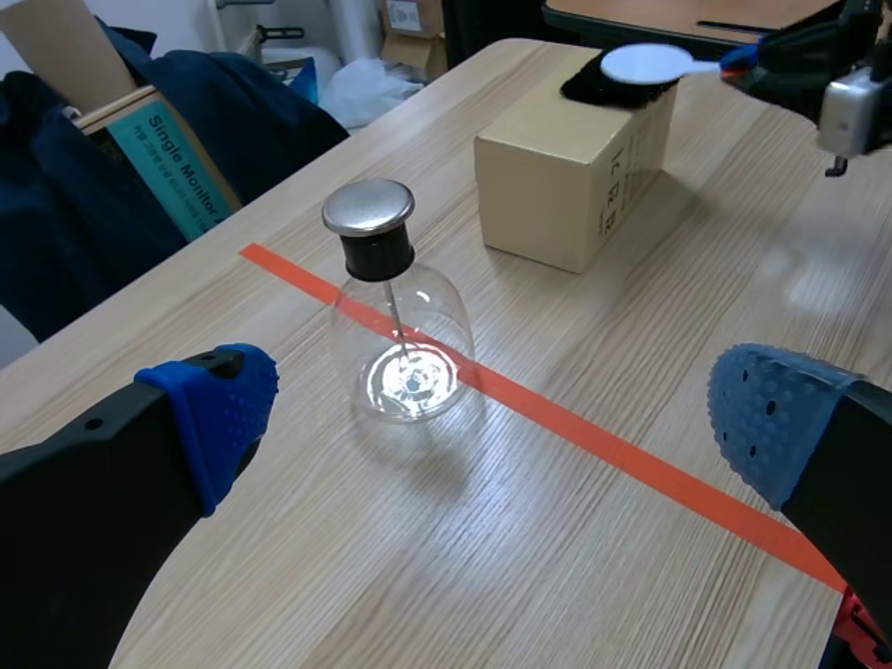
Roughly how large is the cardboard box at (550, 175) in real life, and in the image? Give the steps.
Actual span ≈ 16.0 cm
Opposite edges: (497, 248), (619, 84)
Apparent span = √((619 − 497)² + (248 − 84)²) = 204 px
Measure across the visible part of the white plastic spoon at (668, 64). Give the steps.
Actual span ≈ 9.2 cm
Opposite edges: (600, 64), (718, 64)
Apparent span = 718 − 600 = 118 px
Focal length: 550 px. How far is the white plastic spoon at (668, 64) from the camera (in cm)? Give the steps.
Distance from the camera = focal length × actual span ÷ apparent span = 550 × 9.2 ÷ 118 = 42.9 cm
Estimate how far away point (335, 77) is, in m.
2.302
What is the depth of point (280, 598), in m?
0.312
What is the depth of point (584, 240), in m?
0.424
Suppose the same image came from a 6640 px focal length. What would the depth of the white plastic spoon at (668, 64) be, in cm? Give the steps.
Distance from the camera = focal length × actual span ÷ apparent span = 6640 × 9.2 ÷ 118 = 517.7 cm
